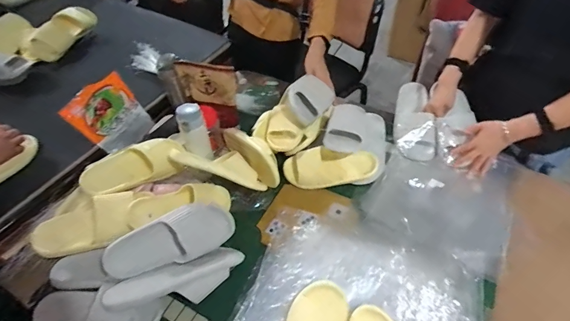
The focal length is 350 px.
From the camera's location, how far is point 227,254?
73.0cm

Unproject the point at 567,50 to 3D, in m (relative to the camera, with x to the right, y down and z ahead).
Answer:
(0.609, -0.237, 0.747)

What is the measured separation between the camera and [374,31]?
1471mm

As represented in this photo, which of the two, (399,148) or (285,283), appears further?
(399,148)

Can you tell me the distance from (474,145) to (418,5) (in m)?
1.342

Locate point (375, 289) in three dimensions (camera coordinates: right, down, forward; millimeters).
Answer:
(182, 260, 700)

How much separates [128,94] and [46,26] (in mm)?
485

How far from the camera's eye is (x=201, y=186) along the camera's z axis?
0.807m

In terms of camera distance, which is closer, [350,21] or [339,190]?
[339,190]

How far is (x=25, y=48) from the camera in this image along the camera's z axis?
1132mm

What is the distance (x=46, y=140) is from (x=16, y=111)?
6.40 inches

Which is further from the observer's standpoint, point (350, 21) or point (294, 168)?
point (350, 21)

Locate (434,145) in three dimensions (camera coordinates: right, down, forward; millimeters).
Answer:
(406, -40, 942)

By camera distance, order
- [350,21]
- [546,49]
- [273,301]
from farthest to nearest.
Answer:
[350,21] → [546,49] → [273,301]

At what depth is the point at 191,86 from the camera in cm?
93.5

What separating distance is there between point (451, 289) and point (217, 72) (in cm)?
72.1

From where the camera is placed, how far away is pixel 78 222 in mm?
726

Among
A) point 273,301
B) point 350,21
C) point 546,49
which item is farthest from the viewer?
point 350,21

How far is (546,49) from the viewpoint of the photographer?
779 millimetres

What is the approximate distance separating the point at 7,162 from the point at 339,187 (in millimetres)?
796

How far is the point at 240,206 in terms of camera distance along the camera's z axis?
897mm

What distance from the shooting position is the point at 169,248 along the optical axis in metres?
0.726

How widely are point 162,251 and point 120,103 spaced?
418 mm
